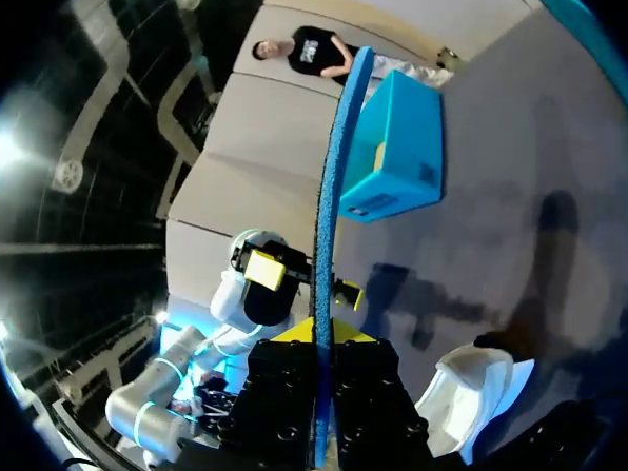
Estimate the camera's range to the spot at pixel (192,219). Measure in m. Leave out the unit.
1.50

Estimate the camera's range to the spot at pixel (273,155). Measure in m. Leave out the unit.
1.81

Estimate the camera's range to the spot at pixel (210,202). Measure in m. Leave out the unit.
1.59

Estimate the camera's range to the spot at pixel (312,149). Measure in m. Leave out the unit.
1.83

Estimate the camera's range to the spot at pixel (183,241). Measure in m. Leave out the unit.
1.53

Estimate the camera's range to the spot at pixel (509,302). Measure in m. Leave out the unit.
0.18

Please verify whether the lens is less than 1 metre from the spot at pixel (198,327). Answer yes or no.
No.

